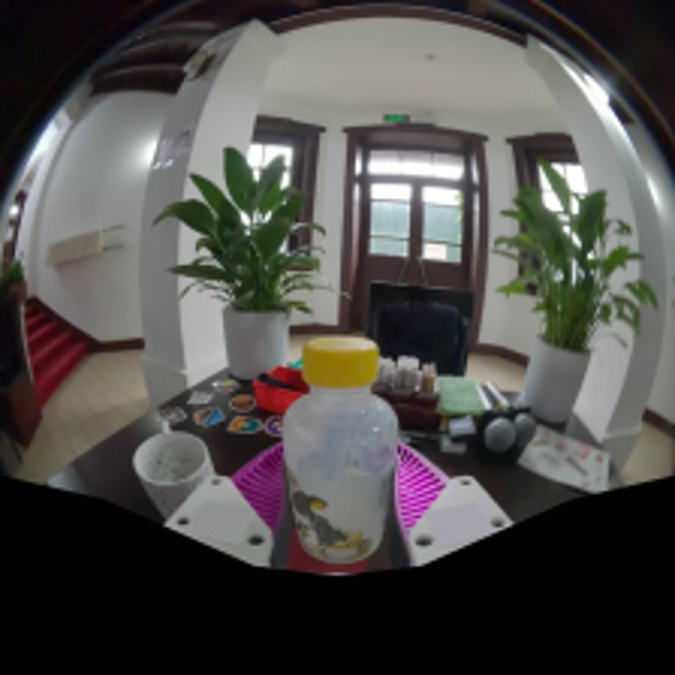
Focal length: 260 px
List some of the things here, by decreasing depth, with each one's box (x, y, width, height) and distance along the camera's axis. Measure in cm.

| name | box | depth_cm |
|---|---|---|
| black office chair | [371, 301, 96, 76] | 89.1 |
| potted green plant | [154, 148, 177, 232] | 48.4 |
| round sticker | [229, 395, 27, 18] | 48.2 |
| green cloth | [437, 377, 48, 39] | 44.5 |
| red plastic container | [253, 368, 57, 48] | 43.9 |
| round sticker | [265, 416, 18, 21] | 42.6 |
| gray ball | [515, 413, 21, 33] | 31.8 |
| gray ball | [485, 419, 30, 33] | 31.7 |
| white speckled cup | [133, 431, 81, 87] | 24.4 |

